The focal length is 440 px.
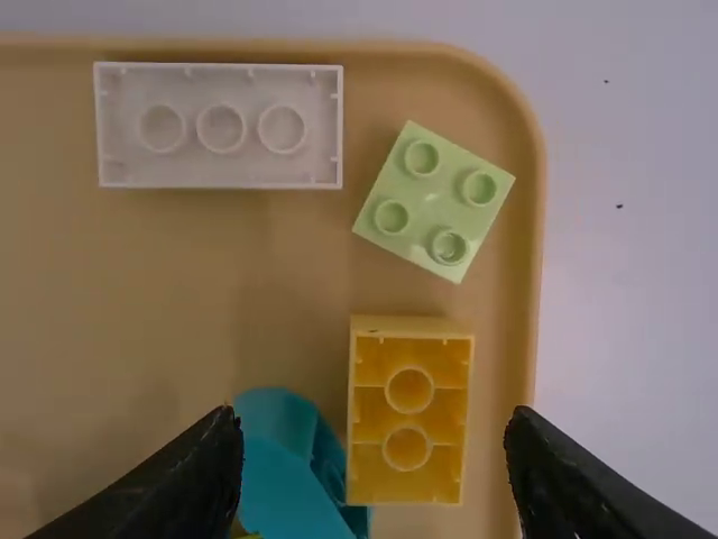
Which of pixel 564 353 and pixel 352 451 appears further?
pixel 564 353

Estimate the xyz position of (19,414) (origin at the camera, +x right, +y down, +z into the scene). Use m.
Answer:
(-0.109, 0.044, 0.136)

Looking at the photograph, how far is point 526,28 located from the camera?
0.420ft

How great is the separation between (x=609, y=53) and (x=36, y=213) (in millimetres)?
177

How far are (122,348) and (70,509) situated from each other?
0.188ft

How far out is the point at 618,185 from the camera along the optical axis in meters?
0.134

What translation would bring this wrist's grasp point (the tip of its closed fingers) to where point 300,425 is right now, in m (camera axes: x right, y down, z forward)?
(-0.019, 0.007, 0.025)

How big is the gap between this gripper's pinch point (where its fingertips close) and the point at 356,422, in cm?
2.2

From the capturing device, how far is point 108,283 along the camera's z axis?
13.1cm

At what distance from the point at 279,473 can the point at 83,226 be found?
92 millimetres

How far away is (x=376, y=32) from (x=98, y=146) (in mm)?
84

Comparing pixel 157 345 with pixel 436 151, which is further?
pixel 157 345

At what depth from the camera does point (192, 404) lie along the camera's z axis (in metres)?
0.137

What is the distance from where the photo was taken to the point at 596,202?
0.134m

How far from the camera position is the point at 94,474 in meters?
0.139

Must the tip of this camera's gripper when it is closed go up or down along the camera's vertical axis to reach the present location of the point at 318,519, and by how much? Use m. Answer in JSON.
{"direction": "down", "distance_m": 0.026}

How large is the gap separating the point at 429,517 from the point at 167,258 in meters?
0.117

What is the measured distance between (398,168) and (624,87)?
0.077 m

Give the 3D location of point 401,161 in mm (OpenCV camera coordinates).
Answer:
(8, -29, 112)

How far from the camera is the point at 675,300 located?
0.138 m

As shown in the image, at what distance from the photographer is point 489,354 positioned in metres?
0.136

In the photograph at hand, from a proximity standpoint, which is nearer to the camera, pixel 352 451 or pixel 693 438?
pixel 352 451

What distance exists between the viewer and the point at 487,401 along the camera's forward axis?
5.41 inches

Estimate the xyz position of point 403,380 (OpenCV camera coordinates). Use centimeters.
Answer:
(0.9, 2.8, 11.7)

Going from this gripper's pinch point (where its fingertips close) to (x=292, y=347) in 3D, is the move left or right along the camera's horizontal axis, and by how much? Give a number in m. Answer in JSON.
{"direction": "left", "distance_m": 0.024}
